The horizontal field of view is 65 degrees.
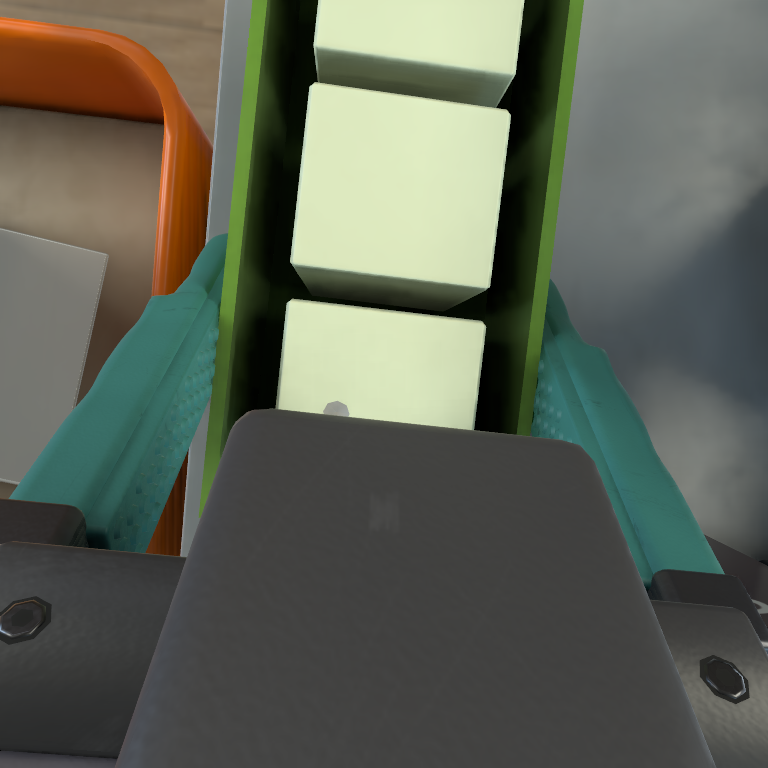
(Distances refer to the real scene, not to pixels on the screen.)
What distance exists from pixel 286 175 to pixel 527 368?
0.09m

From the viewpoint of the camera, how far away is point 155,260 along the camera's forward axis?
386 mm

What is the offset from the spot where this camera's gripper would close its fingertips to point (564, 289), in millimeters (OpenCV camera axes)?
(75, -11, 84)

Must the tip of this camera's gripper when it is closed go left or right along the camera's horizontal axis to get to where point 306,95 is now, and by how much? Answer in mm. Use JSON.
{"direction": "left", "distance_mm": 21}

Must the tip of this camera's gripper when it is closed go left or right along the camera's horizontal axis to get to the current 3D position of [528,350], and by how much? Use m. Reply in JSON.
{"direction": "right", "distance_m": 0.032}

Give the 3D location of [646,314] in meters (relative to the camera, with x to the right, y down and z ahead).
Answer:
(0.110, -0.029, 0.253)

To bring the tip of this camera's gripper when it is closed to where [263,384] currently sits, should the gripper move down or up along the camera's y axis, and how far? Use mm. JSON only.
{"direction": "down", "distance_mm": 28}

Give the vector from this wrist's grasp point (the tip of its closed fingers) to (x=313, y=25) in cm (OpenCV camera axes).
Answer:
(-1.9, -7.3, 0.5)

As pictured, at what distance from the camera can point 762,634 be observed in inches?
2.96

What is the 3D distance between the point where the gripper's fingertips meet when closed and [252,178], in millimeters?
48

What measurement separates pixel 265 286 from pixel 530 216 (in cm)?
7.2

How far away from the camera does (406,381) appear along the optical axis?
0.12 m

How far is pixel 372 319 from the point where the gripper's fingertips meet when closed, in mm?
49

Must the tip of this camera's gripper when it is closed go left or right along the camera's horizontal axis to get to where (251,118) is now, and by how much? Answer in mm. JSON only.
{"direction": "left", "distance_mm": 27}

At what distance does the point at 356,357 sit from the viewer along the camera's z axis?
0.393 feet

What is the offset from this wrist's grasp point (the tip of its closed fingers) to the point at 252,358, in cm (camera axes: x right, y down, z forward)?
(-3.3, 2.2, -1.0)

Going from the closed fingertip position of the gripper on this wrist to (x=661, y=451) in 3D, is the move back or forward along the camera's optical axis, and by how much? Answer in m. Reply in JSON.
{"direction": "forward", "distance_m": 0.090}

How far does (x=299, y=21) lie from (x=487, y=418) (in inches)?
4.83

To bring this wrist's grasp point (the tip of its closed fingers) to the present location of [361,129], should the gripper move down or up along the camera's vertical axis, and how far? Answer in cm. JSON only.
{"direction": "up", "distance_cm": 2.1}

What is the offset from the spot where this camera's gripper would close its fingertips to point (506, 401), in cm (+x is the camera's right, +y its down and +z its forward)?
(2.9, 3.2, -2.4)
